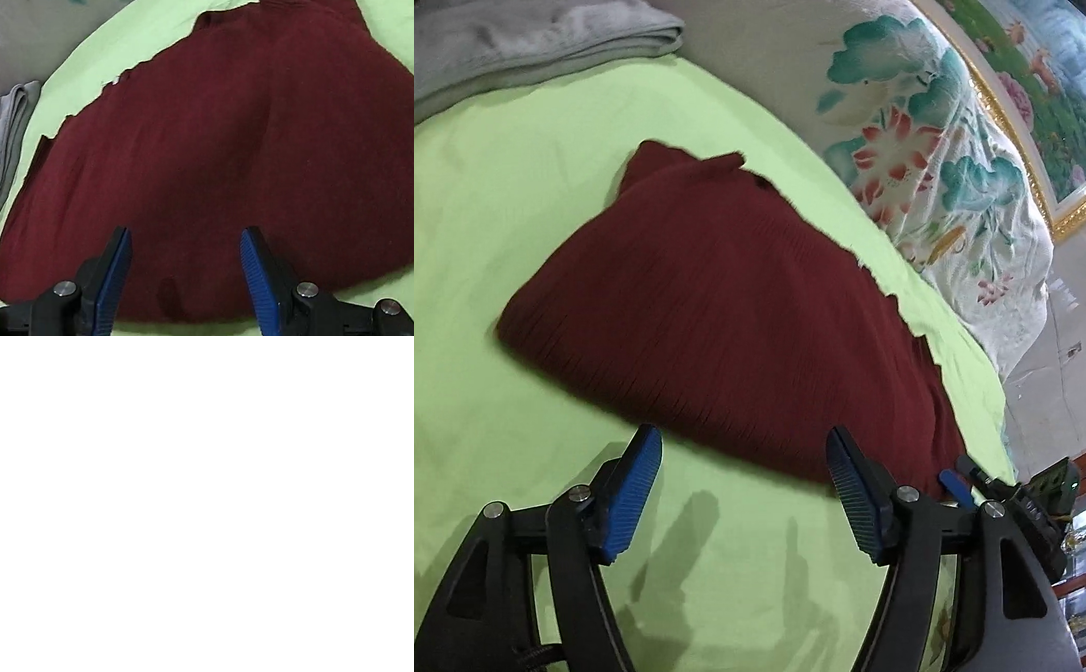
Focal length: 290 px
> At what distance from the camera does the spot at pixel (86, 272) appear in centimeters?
Approximately 8.6 cm
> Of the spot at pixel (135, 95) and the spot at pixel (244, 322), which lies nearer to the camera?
The spot at pixel (244, 322)
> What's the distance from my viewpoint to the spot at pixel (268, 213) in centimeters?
Approximately 13.4 cm
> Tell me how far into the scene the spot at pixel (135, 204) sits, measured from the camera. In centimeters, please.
Approximately 17.3 cm
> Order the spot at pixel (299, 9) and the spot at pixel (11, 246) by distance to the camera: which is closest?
The spot at pixel (299, 9)
